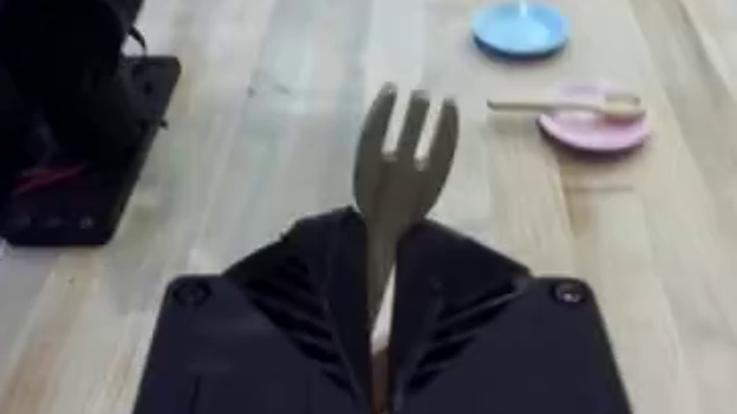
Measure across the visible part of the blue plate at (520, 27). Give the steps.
Physical size ≈ 7.7 cm
Edges: (473, 29), (567, 29)
Size in pixels = 567 - 473 = 94 px
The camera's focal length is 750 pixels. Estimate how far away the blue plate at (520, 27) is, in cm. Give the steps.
Distance = focal length · physical size / size in pixels = 750 · 7.7 / 94 = 61.4 cm
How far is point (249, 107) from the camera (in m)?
0.568
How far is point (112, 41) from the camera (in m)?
0.449
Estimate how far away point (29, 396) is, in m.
0.388
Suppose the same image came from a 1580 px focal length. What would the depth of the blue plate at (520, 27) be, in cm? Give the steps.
Distance = focal length · physical size / size in pixels = 1580 · 7.7 / 94 = 129.4 cm
